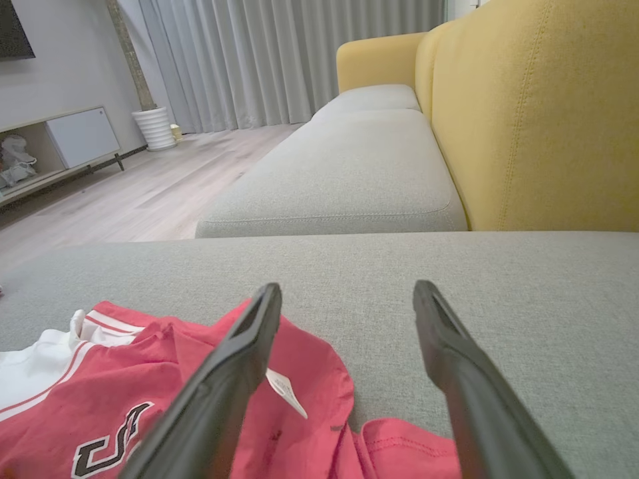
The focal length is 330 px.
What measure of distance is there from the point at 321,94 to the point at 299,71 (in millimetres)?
313

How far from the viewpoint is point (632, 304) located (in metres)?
0.259

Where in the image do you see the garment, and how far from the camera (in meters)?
[136,386], 0.219 meters

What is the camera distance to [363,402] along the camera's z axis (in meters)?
0.217

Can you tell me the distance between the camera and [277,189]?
2.358 feet

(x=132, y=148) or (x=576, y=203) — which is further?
(x=132, y=148)

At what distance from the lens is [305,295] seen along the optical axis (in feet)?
1.084

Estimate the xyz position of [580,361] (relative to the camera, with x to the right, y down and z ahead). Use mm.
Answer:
(192, 89, 218)

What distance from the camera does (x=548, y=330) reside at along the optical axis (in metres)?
0.247

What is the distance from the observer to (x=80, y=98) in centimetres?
287.9

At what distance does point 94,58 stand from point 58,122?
3.657 feet

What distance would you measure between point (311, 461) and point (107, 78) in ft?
12.772

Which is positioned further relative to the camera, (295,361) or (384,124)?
(384,124)

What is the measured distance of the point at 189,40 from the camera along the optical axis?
3.717 m

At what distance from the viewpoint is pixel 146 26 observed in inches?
147.11

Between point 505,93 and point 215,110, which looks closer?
point 505,93

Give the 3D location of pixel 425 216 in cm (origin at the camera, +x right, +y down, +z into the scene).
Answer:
(19.3, -4.2, 59.3)

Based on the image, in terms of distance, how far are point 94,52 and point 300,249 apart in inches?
143.44
